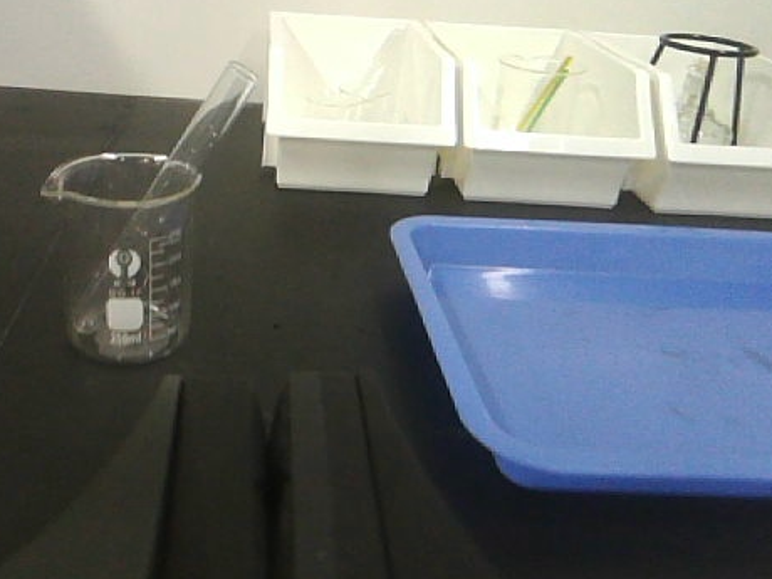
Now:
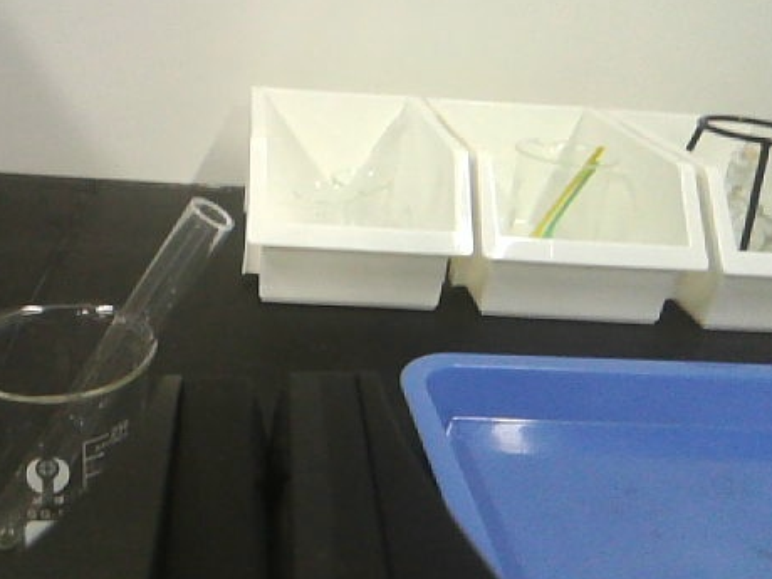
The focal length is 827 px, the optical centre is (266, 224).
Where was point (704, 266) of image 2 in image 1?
[652, 154]
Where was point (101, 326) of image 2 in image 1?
[157, 170]
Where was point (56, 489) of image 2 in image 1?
[130, 274]
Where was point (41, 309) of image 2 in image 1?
[112, 156]
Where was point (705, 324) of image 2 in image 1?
[656, 209]
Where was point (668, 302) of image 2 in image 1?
[626, 192]
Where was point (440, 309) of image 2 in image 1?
[429, 195]
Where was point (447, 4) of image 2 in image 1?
out of view
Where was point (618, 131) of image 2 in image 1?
[591, 47]
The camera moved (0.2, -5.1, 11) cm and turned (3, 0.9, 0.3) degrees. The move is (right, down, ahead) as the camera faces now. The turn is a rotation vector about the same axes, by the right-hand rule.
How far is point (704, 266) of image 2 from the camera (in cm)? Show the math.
In image 1: (652, 154)
Lens distortion: small
With the camera's turn undone = (652, 154) rotated by (-3, -0.9, -0.3) degrees = (635, 196)
Disparity in y = 196 - 266 = -70 px
Pixels from centre = 196 - 224 = -28 px
Depth = (focal length × move down - pixels from centre × move ahead) / disparity = (827 × (-5.1) - (-28) × 11) / (-70) = (-4217.7 - (-308)) / (-70) = -3909.7 / (-70) = 55.9 cm
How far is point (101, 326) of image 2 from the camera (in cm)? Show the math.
In image 1: (157, 170)
Lens distortion: small
With the camera's turn undone = (157, 170) rotated by (-3, -0.9, -0.3) degrees = (144, 214)
Disparity in y = 214 - 326 = -112 px
Pixels from centre = 214 - 224 = -10 px
Depth = (focal length × move down - pixels from centre × move ahead) / disparity = (827 × (-5.1) - (-10) × 11) / (-112) = (-4217.7 - (-110)) / (-112) = -4107.7 / (-112) = 36.7 cm
